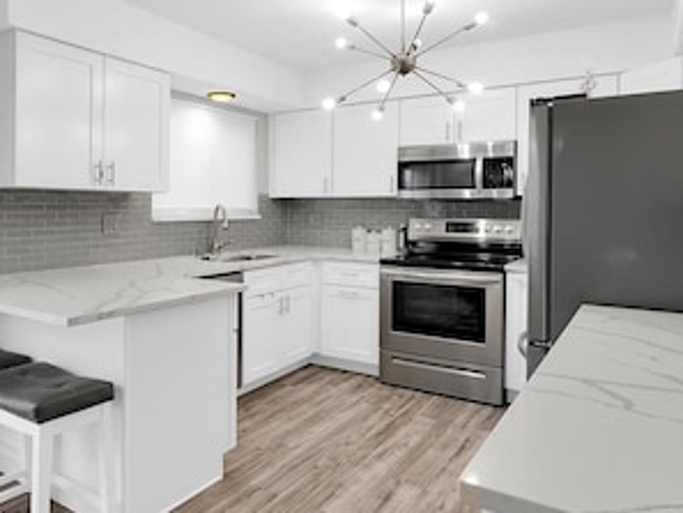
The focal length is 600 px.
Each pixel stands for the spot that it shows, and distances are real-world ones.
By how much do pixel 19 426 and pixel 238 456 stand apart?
1.36m

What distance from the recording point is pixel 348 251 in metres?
5.28

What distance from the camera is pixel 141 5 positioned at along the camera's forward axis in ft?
10.7

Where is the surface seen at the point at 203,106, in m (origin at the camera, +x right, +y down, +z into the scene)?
(-1.10, -1.18, 4.55)

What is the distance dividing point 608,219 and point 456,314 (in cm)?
207

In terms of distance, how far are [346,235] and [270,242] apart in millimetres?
671

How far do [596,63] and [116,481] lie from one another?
384 centimetres

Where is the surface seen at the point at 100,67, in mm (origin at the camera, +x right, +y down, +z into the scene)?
(-1329, -1044, 3054)

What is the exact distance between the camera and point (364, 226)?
5.37 m

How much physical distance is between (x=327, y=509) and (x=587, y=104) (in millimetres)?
1862

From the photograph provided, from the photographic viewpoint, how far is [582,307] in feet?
7.58

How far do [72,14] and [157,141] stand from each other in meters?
0.92

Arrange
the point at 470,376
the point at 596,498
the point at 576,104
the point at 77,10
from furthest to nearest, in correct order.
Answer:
the point at 470,376
the point at 77,10
the point at 576,104
the point at 596,498

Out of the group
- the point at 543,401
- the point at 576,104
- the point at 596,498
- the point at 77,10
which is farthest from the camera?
the point at 77,10

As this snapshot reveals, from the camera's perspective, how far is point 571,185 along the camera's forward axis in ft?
7.66

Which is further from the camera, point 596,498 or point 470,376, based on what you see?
point 470,376

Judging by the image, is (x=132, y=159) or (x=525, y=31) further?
(x=525, y=31)

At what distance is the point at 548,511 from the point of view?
81 cm

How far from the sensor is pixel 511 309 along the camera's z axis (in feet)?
13.7

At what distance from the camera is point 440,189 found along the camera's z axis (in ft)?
15.3

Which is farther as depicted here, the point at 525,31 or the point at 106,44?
the point at 525,31

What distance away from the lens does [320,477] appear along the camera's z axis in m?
2.95

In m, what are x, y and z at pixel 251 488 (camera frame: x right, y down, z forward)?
(-0.43, 1.05, 2.74)
